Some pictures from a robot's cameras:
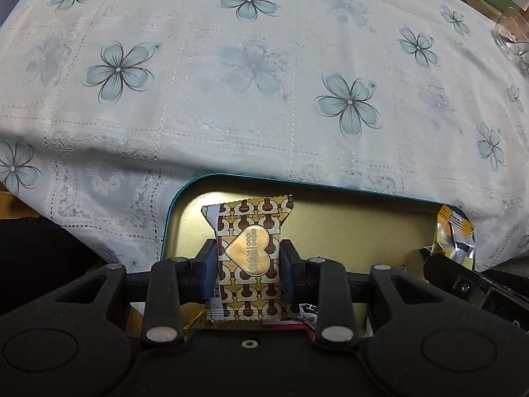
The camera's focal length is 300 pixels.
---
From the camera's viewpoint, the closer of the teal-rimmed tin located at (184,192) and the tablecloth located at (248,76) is the teal-rimmed tin.
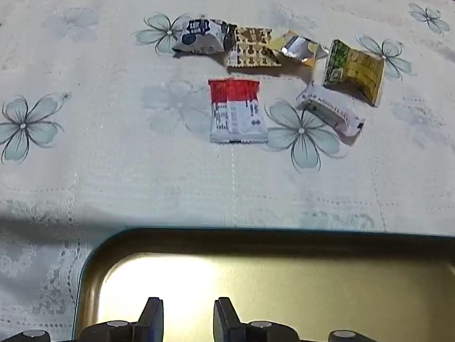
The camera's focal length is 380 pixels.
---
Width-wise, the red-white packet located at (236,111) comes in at 4 centimetres.
